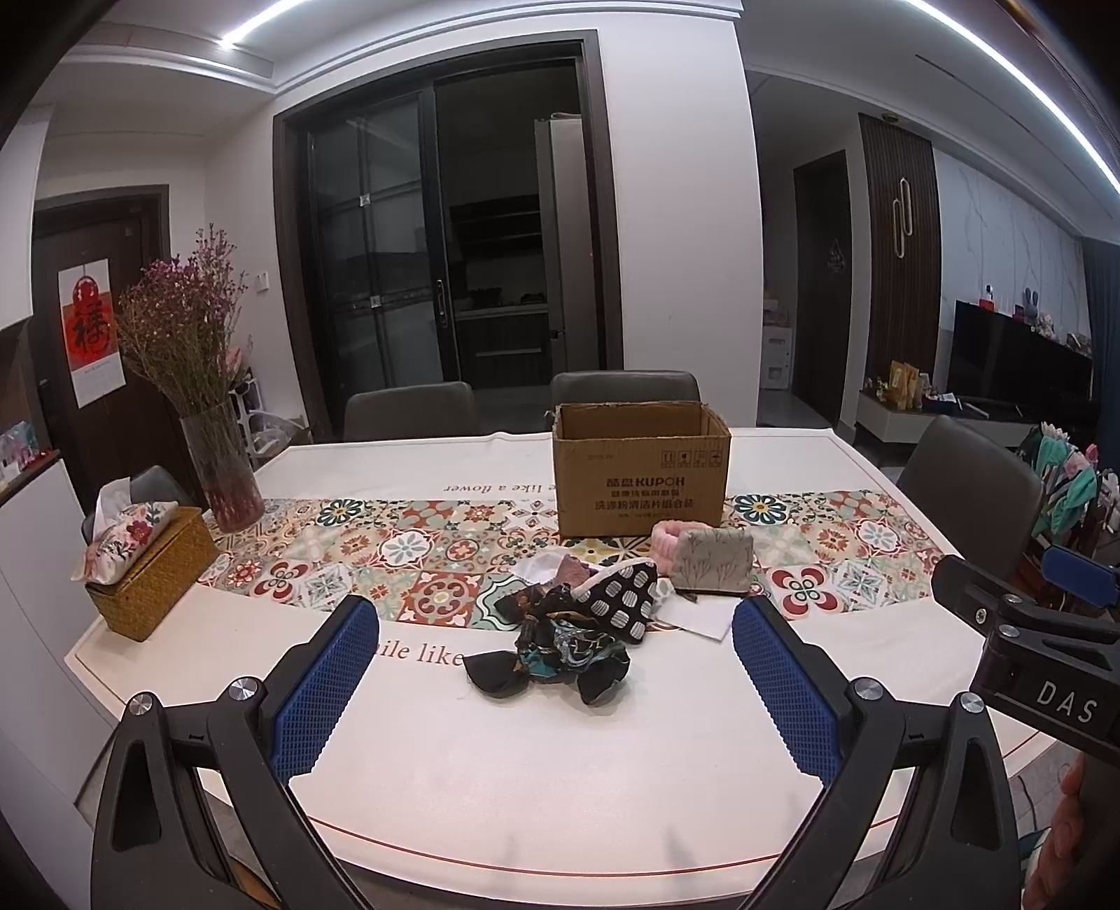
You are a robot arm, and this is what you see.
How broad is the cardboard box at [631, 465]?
22.7 cm.
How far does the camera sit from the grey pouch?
47.2 cm.
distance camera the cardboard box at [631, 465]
54.3 cm.
